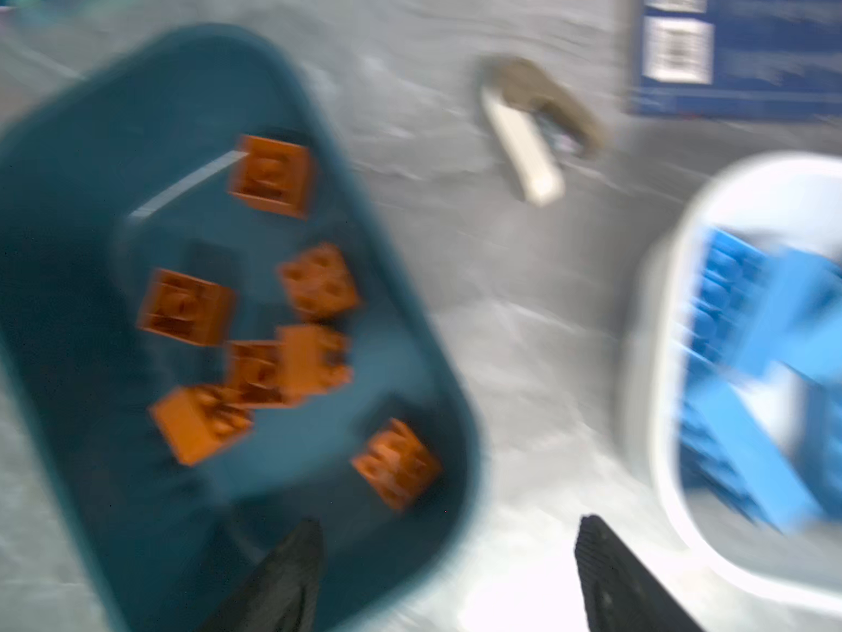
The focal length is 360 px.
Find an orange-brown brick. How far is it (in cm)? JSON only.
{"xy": [200, 425], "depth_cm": 17.8}
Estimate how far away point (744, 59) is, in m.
0.21
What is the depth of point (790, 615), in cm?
19.8
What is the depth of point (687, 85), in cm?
20.9
